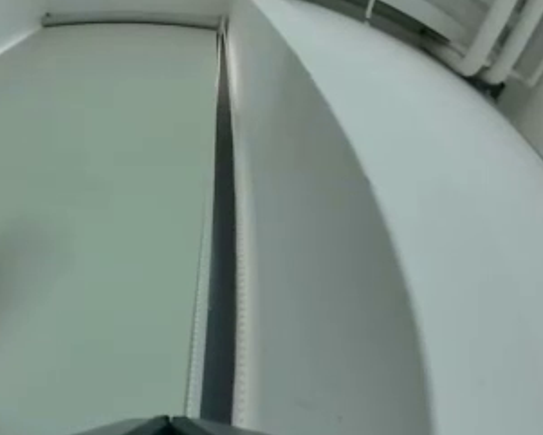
What distance is the point at (224, 318) from the camera at?
A. 1683mm
B. 929mm
C. 513mm
D. 283mm
D. 283mm
whats closer to the camera the point at (74, 208) or the point at (136, 58)
A. the point at (74, 208)
B. the point at (136, 58)
A. the point at (74, 208)
Is the point at (74, 343) or is the point at (36, 53) the farther one from the camera?
A. the point at (36, 53)
B. the point at (74, 343)
A. the point at (36, 53)
Quick one: depth of the point at (165, 114)?
A. 507mm
B. 1089mm
C. 2339mm
A. 507mm
Tell me the distance from the viewpoint to the point at (15, 426).
A. 61mm
B. 121mm
C. 31mm
B. 121mm
